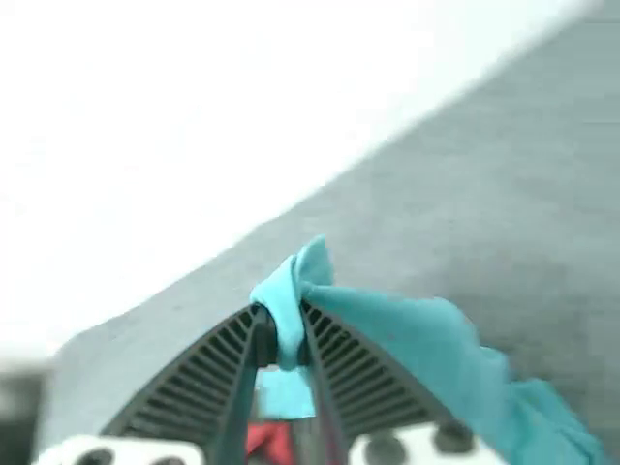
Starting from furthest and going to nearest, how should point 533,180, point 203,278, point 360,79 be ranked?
point 203,278 > point 360,79 > point 533,180

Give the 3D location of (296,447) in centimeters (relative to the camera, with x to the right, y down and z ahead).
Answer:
(-1.0, 18.6, 38.2)

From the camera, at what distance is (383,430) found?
3.13 inches

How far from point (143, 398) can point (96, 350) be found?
0.606m

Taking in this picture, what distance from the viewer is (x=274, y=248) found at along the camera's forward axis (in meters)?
0.566

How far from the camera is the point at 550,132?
0.465 metres

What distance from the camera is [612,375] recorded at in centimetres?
31.3

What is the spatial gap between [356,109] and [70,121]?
0.330 meters

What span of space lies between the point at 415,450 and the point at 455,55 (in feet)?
1.913

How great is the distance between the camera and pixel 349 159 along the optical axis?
1.967 ft

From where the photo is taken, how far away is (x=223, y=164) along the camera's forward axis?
548 millimetres

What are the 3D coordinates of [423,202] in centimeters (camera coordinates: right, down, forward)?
(13.0, -3.5, 49.2)

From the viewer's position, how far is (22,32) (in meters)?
0.395

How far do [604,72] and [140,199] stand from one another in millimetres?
548

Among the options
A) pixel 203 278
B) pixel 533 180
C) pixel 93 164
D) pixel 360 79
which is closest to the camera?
pixel 533 180

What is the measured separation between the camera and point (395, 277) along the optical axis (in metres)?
0.450

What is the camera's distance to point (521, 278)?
38.7 cm

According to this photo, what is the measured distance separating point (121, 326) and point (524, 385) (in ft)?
1.701

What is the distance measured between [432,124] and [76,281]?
0.511 metres

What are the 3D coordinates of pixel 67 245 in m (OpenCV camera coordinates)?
(-0.298, 0.015, 0.543)

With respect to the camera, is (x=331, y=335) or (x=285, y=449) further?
(x=285, y=449)

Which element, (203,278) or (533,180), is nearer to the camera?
(533,180)

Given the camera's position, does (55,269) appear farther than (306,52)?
Yes
